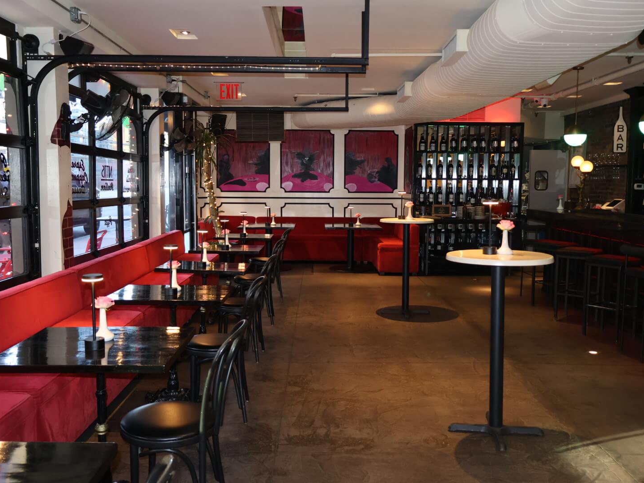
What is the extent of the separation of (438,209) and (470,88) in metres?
3.96

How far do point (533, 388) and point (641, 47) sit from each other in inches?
183

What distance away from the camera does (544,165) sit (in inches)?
556

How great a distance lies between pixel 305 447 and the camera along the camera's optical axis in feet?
10.9

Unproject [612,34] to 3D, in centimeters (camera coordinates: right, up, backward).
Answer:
(184, 131, -367)

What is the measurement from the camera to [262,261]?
8.07m

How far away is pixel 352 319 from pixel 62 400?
12.3ft

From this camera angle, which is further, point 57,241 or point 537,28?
point 57,241

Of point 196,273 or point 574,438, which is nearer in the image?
point 574,438

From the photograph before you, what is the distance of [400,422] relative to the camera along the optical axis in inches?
145

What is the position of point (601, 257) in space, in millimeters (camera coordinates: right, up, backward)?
(2811, -160, -5845)

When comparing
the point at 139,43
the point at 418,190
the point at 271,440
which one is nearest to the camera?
the point at 271,440

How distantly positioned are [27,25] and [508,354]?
4.91 m

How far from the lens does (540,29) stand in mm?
3662

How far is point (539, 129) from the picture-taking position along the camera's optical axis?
13.3m

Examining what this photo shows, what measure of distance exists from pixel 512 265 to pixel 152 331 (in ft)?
6.80

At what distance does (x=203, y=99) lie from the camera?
385 inches

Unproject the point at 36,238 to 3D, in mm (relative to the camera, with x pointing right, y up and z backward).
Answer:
(-2394, 24, -4820)

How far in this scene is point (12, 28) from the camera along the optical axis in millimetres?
4530

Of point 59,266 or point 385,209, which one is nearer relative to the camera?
point 59,266

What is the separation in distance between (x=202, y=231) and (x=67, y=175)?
266 centimetres

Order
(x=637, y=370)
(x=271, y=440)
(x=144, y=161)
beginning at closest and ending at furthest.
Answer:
(x=271, y=440) → (x=637, y=370) → (x=144, y=161)

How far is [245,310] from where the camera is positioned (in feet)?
13.3
